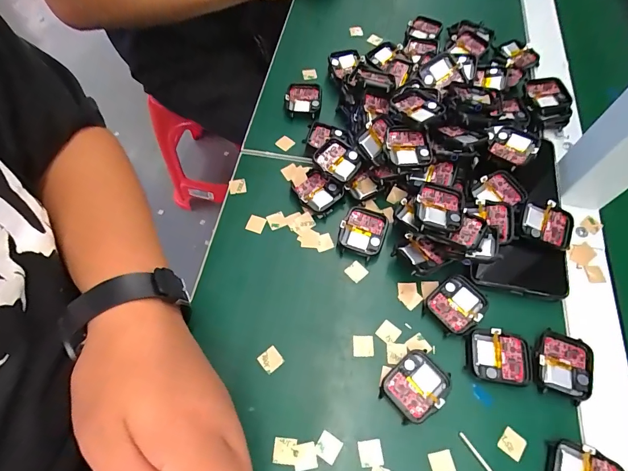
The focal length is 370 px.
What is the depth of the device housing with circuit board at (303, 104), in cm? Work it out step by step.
Opposite edges: (284, 101), (321, 101)
Physical span ≈ 4.0 cm
Apparent span = 321 - 284 = 37 px
Distance from the camera = focal length · physical span / apparent span = 370 · 4.0 / 37 = 40.0 cm
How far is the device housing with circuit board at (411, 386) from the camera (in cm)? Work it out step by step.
Opposite edges: (395, 365), (439, 409)
Physical span ≈ 4.5 cm
Apparent span = √((439 - 395)² + (409 - 365)²) = 62 px
Distance from the camera = focal length · physical span / apparent span = 370 · 4.5 / 62 = 26.9 cm
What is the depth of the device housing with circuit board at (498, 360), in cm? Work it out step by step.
Opposite edges: (466, 357), (529, 357)
Physical span ≈ 4.7 cm
Apparent span = 529 - 466 = 63 px
Distance from the camera = focal length · physical span / apparent span = 370 · 4.7 / 63 = 27.6 cm
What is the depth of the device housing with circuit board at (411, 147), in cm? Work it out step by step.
Opposite edges: (384, 150), (430, 150)
Physical span ≈ 4.0 cm
Apparent span = 430 - 384 = 46 px
Distance from the camera = focal length · physical span / apparent span = 370 · 4.0 / 46 = 32.2 cm
